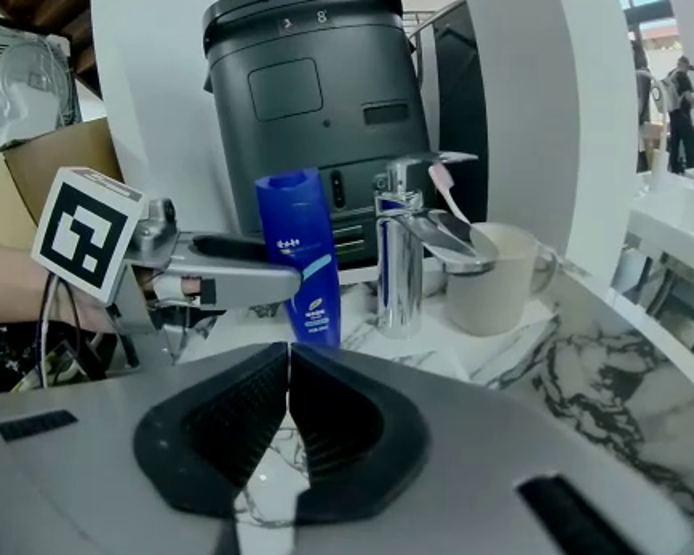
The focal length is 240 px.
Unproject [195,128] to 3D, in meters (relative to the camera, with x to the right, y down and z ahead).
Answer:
(-0.467, -0.466, 0.571)

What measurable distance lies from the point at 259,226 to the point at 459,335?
1.671ft

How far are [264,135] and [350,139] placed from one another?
0.659 ft

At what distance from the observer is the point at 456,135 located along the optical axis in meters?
0.691

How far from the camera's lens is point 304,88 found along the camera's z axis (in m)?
0.420

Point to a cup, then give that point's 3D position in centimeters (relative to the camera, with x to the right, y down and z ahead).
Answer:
(498,274), at (13.7, 0.1, 21.4)

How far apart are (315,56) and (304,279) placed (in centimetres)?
51.1

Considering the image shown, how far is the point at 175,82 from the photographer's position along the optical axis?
432mm

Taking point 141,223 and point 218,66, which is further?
point 218,66

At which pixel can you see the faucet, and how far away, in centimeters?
(397,256), 22.6 centimeters

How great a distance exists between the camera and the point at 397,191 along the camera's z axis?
0.652 ft

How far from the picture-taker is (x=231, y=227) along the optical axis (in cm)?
84.1

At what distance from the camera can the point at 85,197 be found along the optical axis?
3.24 inches

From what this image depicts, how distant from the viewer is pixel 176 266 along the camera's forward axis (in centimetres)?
13.4

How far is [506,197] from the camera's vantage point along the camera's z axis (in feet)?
1.574

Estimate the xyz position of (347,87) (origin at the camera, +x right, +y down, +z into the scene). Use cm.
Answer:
(2.2, -41.1, 43.7)

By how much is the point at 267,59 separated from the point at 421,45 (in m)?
0.618

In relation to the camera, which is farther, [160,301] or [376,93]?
[376,93]

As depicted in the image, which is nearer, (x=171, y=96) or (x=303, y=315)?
(x=303, y=315)
